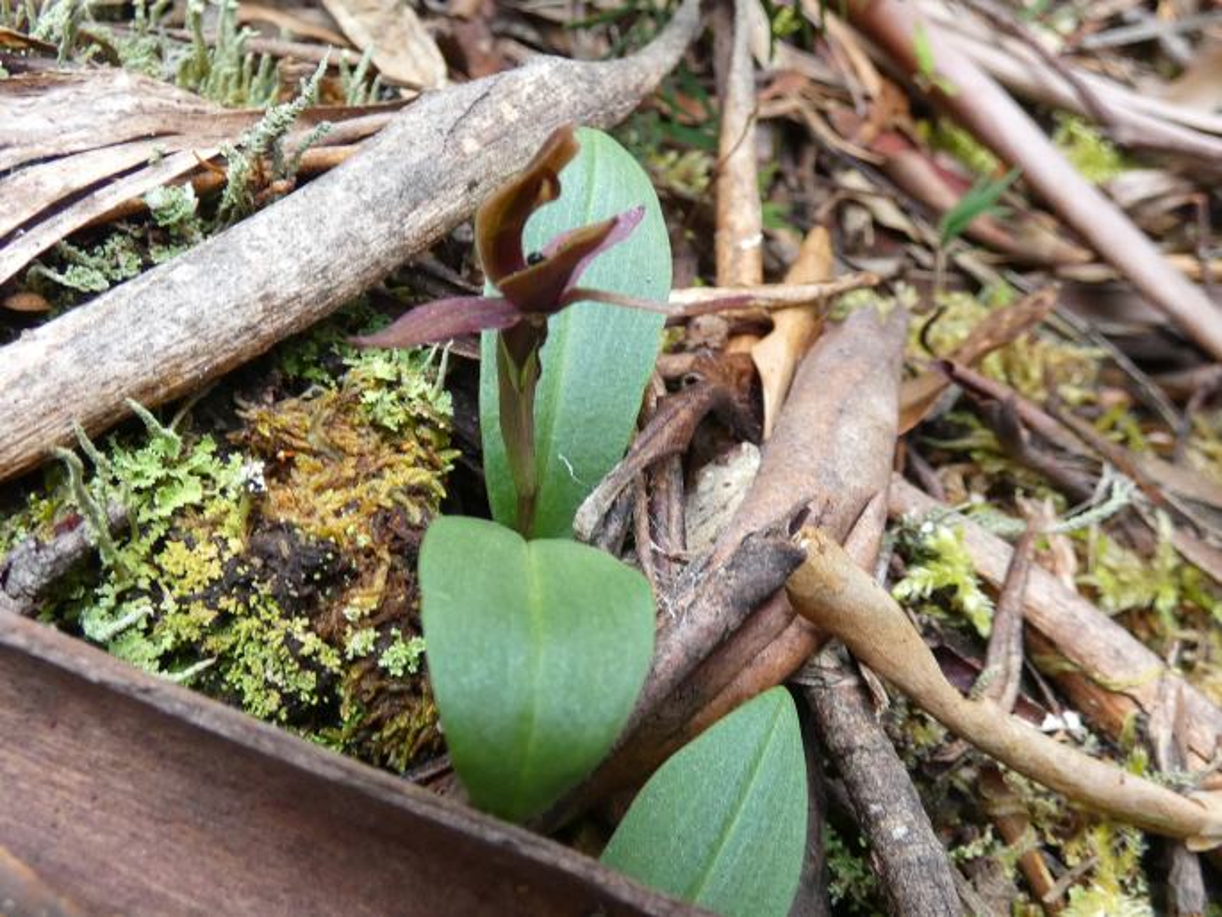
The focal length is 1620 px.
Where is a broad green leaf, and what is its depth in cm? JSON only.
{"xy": [584, 343], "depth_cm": 23.4}
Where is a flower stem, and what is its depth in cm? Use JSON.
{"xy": [520, 413], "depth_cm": 21.3}
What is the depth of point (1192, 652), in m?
0.27
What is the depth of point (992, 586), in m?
0.26
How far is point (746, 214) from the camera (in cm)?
29.5
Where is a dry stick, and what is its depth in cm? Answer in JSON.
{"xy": [841, 502], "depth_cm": 23.7}
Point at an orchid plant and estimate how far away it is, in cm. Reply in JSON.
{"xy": [496, 582], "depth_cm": 18.8}
